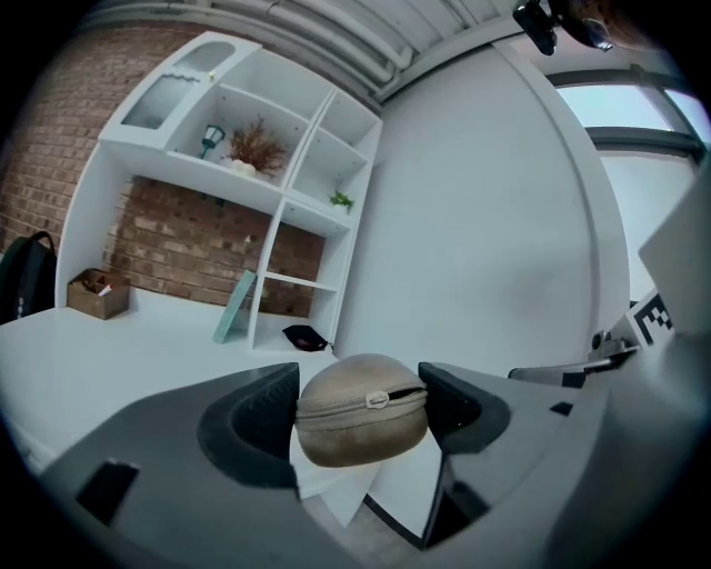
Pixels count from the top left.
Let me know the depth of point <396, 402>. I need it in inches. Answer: The camera is 2.8 inches from point <396, 402>.
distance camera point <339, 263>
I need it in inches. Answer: Close to 25.1 inches.
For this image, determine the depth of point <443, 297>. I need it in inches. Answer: Looks like 21.1 inches.
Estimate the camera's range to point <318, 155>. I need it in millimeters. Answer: Depth: 646 millimeters.
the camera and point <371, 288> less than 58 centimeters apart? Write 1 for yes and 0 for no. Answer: 0
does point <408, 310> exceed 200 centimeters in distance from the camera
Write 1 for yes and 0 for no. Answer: 0
